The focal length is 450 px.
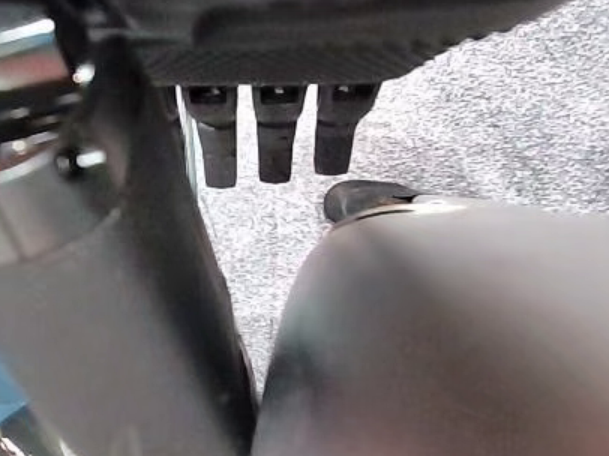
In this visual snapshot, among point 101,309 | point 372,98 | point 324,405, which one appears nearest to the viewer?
point 101,309

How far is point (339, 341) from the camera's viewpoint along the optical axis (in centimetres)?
10.5

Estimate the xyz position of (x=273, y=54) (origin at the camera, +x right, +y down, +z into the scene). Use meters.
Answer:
(-0.005, -0.026, 0.068)

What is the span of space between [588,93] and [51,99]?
2.213 feet

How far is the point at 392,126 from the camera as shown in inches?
24.02

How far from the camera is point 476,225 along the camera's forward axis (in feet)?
0.470

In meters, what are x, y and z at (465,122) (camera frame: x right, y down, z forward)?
(0.198, -0.134, 0.606)

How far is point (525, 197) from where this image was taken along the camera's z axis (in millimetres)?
612

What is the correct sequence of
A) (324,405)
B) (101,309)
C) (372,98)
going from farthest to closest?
(372,98) > (324,405) > (101,309)

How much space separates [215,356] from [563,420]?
0.054 m

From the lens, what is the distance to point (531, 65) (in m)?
0.599

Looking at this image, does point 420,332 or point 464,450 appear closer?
point 464,450

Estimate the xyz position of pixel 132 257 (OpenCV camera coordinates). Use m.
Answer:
(-0.024, 0.004, 0.062)

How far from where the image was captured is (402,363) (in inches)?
3.80

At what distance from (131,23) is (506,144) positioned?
2.022 feet

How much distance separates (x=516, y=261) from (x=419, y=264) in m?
0.024

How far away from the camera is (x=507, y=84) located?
0.601 metres

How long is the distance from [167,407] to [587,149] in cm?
65.0

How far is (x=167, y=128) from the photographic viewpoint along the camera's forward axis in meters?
0.069

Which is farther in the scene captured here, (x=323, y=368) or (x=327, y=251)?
(x=327, y=251)

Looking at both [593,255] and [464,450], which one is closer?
[464,450]

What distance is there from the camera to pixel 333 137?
140 millimetres

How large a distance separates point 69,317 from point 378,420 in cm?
5.7
